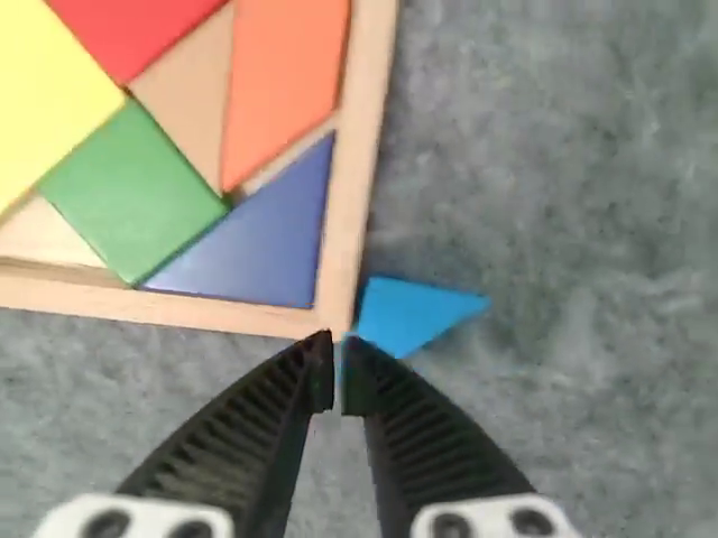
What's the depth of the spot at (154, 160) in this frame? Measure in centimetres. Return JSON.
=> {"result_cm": 12.9}
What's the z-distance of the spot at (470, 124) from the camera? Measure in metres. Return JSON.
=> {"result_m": 0.137}
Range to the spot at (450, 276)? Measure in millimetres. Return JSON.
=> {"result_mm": 148}
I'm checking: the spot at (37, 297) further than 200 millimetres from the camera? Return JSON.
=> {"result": false}
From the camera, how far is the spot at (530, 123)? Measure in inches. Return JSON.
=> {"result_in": 5.4}
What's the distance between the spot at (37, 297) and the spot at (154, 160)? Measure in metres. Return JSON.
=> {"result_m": 0.052}
